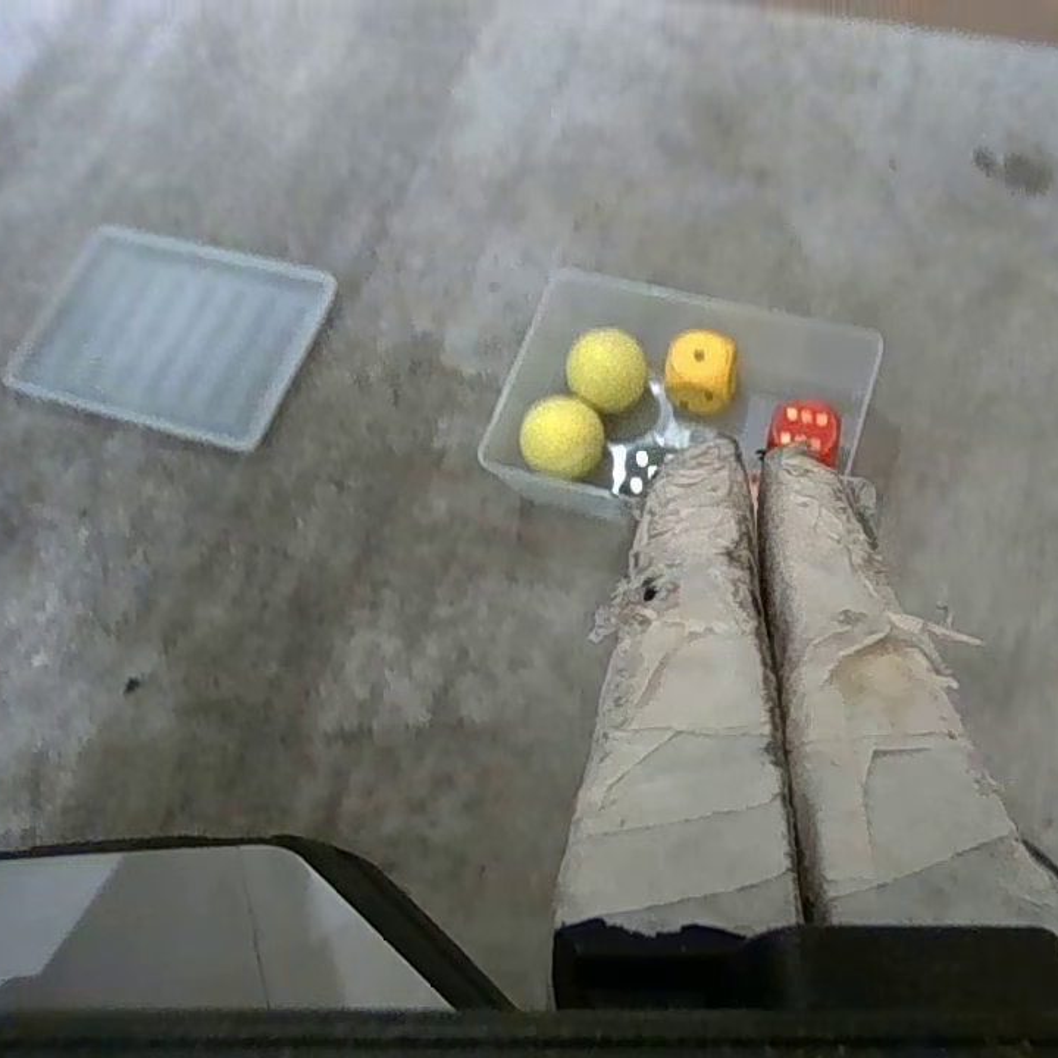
Given the location of the yellow die at [701, 357], what camera-frame translation (left/right, up/down, forward/back) would bring the red die at [805, 423] to it? Report lengths in centimetres.
7.6 centimeters to the left, 5.4 centimeters up, 2.9 centimeters forward
Is the fuzzy yellow-green tennis ball less than 3.5 centimeters wide?
no
Imagine someone sliding the red die at [805, 423] over to the fuzzy yellow-green tennis ball. Right or left, in the image?
left
